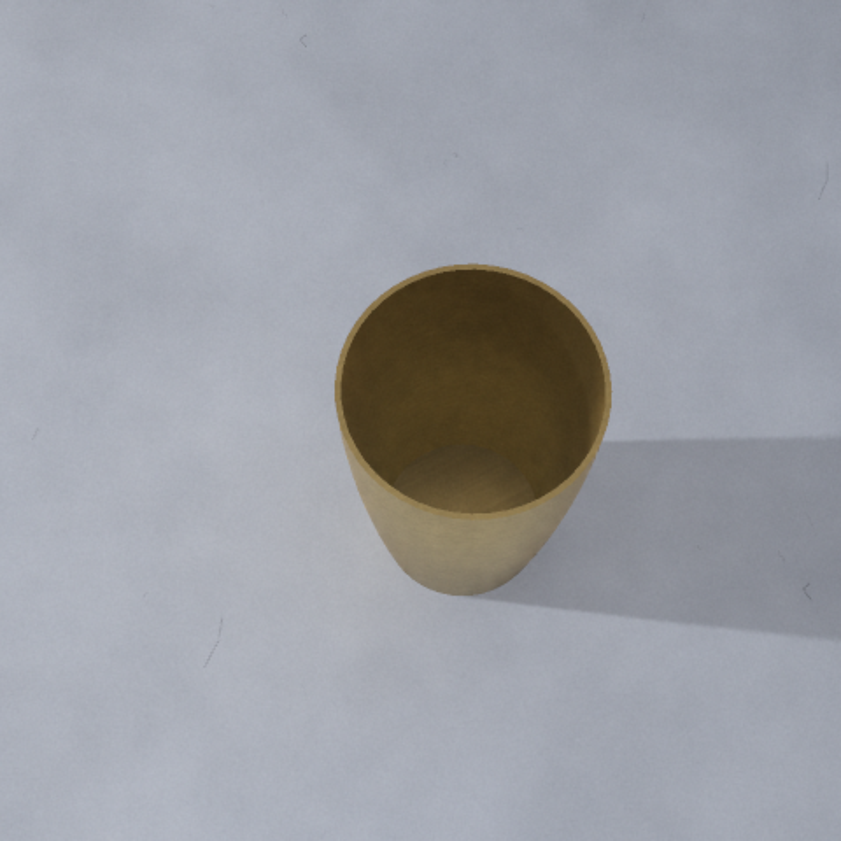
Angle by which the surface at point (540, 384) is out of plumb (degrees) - 5 degrees
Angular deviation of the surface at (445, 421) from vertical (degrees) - 8 degrees
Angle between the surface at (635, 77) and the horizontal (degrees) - 0 degrees
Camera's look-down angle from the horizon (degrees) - 68 degrees
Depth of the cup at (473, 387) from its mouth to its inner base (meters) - 0.092m
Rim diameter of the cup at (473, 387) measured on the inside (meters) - 0.059m
